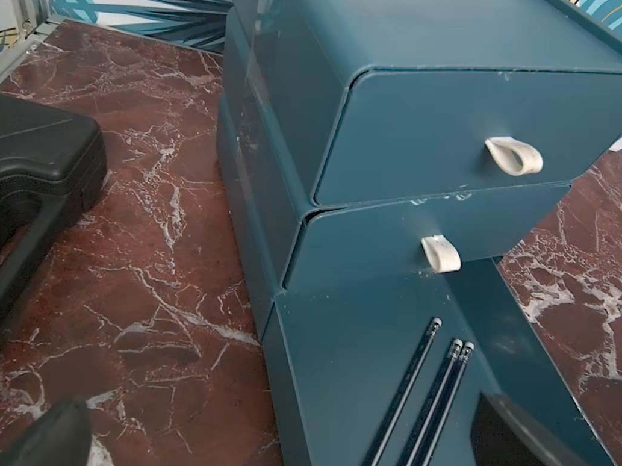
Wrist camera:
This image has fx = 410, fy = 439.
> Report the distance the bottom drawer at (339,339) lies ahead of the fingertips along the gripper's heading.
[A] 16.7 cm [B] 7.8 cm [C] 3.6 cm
A
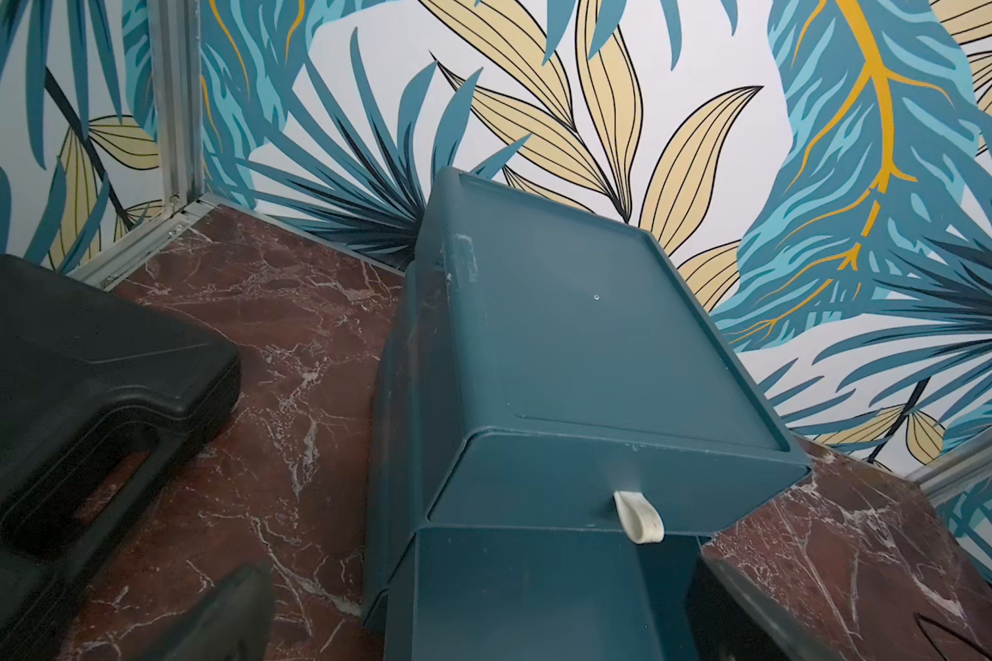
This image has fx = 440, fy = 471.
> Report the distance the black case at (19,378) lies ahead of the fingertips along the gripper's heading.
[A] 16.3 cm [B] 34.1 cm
A
